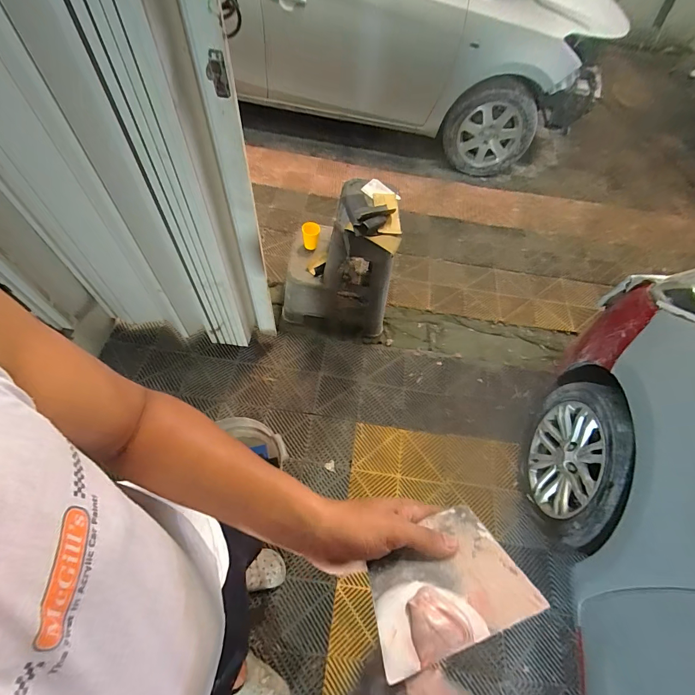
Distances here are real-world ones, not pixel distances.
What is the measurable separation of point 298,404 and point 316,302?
19.00 inches

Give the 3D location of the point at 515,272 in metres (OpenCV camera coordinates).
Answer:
(1.036, -0.463, 2.156)

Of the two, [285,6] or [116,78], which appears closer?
[116,78]

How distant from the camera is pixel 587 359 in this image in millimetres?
1240

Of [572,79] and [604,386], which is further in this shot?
[572,79]

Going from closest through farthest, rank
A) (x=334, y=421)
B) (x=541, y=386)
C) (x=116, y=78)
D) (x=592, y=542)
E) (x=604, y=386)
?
(x=116, y=78)
(x=592, y=542)
(x=604, y=386)
(x=334, y=421)
(x=541, y=386)

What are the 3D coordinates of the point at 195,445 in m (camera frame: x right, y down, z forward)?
(-0.154, 0.100, 0.354)

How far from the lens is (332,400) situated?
161.8 centimetres

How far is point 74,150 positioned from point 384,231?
36.68 inches

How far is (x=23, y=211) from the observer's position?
3.490ft

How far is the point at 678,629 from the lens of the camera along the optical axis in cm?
72.2

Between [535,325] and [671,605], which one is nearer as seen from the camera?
[671,605]

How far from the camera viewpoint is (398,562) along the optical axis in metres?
0.319

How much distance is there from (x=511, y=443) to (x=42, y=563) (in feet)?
5.224

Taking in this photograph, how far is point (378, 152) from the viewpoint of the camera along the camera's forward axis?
8.365ft

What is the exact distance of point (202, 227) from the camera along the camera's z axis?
104.3 cm

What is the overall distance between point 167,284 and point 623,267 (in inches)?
102.88

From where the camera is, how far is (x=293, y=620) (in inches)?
47.13

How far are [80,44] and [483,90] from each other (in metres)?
2.232

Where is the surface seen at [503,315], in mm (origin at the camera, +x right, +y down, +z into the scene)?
(870, -176, 1949)

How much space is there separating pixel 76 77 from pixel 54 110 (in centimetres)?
14.2

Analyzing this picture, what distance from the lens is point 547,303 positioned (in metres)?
2.012

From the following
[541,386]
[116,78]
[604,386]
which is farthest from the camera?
[541,386]
